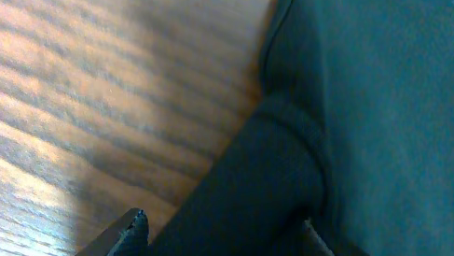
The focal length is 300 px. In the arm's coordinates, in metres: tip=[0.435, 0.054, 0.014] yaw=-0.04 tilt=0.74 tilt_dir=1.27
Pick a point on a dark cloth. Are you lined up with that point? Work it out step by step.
Dark cloth: pixel (363, 149)
Spot straight below the gripper: (199, 217)
Offset right in the picture ≈ 0.077 m
Offset up in the picture ≈ 0.030 m
Picture right, in the arm's axes = (cos(yaw), sin(yaw)) = (cos(-0.04), sin(-0.04)) = (0.999, -0.040)
Picture up, in the arm's axes = (-sin(yaw), cos(yaw)) = (0.040, 0.999)
Move = offset right * picture right + offset up * picture up = 0.077 * (0.999, -0.040) + 0.030 * (0.040, 0.999) = (0.078, 0.027) m
New position = tip + move = (0.435, 0.054) + (0.078, 0.027) = (0.513, 0.081) m
Length of the move = sqrt(0.078^2 + 0.027^2) = 0.083 m
Lined up (within 0.02 m)? 0.083 >= 0.02, so no
